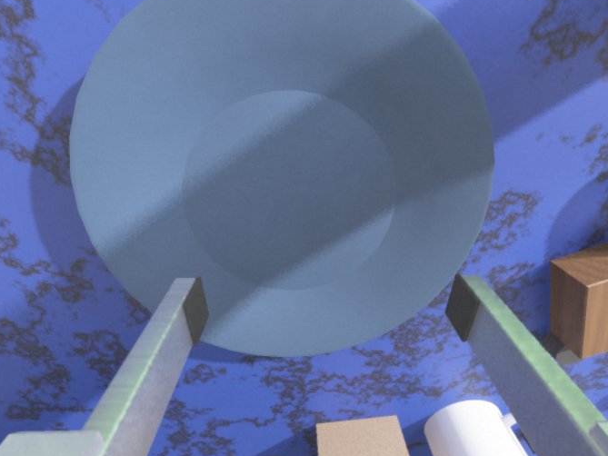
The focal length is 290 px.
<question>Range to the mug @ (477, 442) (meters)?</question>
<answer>Approx. 0.287 meters.</answer>
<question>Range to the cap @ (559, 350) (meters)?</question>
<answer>Approx. 0.263 meters.</answer>
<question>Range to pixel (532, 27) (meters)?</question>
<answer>Approx. 0.162 meters.</answer>
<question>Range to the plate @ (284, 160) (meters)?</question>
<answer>Approx. 0.187 meters.</answer>
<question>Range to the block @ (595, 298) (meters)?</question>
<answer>Approx. 0.211 meters.</answer>
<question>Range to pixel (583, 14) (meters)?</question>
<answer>Approx. 0.160 meters.</answer>
